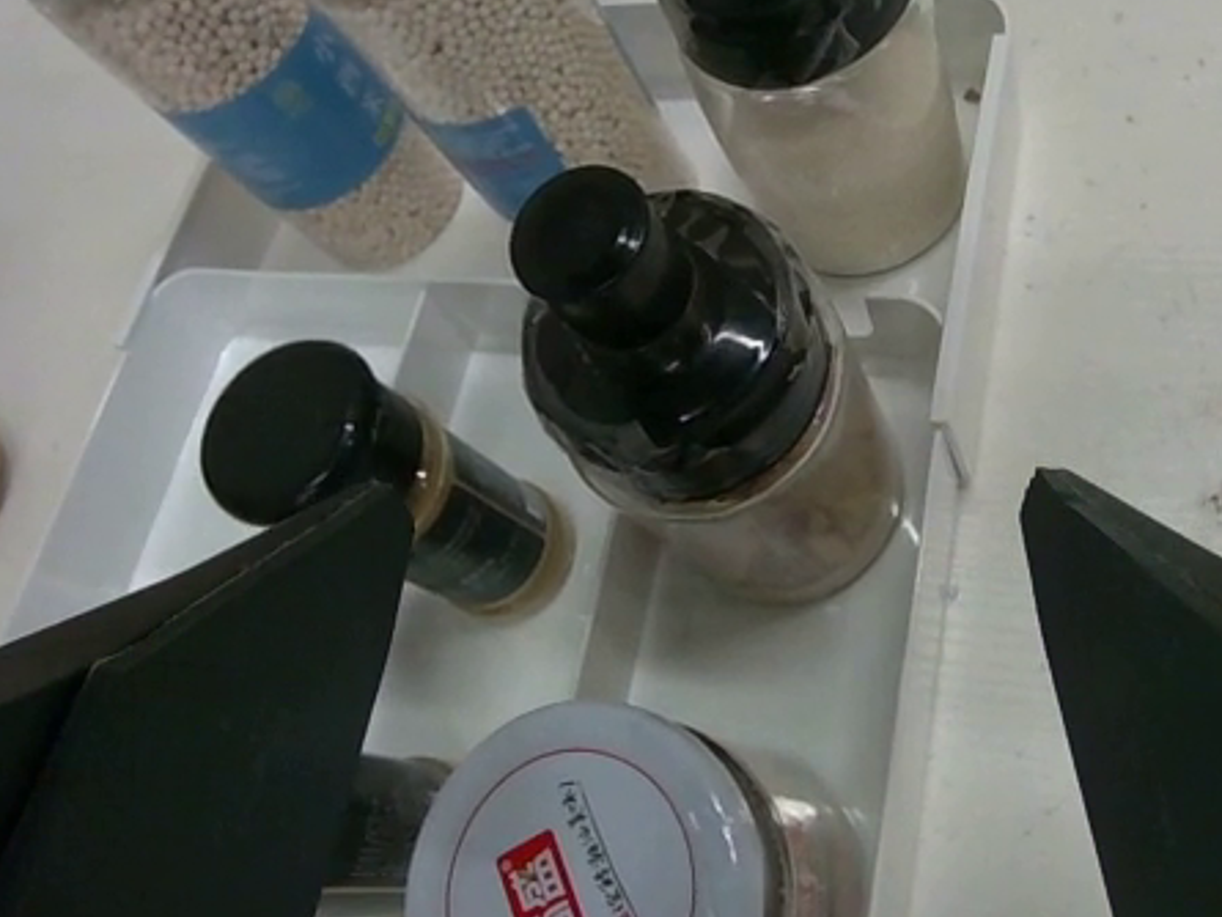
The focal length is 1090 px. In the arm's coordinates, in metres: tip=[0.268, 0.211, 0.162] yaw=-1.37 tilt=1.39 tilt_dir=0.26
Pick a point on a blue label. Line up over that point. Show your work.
Blue label: pixel (308, 133)
Going straight down, the gripper lands at: (900, 703)
Gap right in the picture ≈ -0.151 m
Gap up in the picture ≈ 0.160 m
Picture right, in the arm's axes = (cos(yaw), sin(yaw)) = (cos(-1.37), sin(-1.37)) = (0.199, -0.980)
Picture up, in the arm's axes = (-sin(yaw), cos(yaw)) = (0.980, 0.199)
Move = gap right × picture right + gap up × picture up = -0.151 × (0.199, -0.980) + 0.160 × (0.980, 0.199) = (0.127, 0.180) m
New position = tip + move = (0.268, 0.211) + (0.127, 0.180) = (0.395, 0.391) m
Distance to move = √(0.127² + 0.180²) = 0.220 m
Lined up to begin with (within 0.02 m)? 0.220 ≥ 0.02, so no
